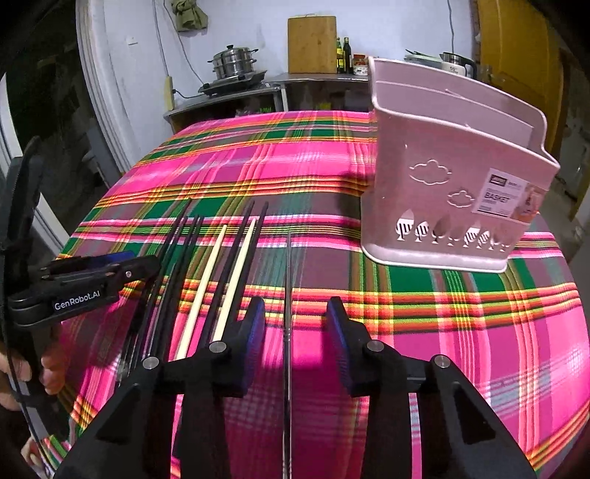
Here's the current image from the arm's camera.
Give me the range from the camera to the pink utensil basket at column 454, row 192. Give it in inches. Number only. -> 4.3
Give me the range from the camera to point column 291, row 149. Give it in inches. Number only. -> 12.0
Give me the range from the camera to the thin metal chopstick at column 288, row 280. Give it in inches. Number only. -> 6.4
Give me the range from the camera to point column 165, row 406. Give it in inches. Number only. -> 2.2
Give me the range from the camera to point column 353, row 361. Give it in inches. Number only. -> 2.9
